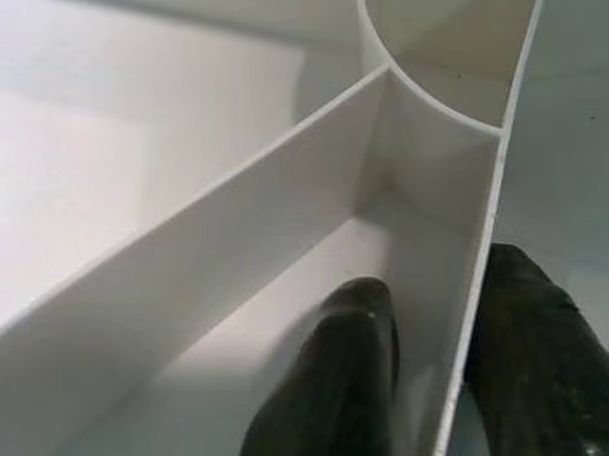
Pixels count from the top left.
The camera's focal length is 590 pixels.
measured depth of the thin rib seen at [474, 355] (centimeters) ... 7.7
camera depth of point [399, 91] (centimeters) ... 9.6
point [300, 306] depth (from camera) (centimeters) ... 11.0
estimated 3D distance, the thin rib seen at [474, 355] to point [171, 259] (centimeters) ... 4.6
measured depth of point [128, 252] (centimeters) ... 8.5
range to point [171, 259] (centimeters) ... 9.0
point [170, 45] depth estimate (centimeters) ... 14.8
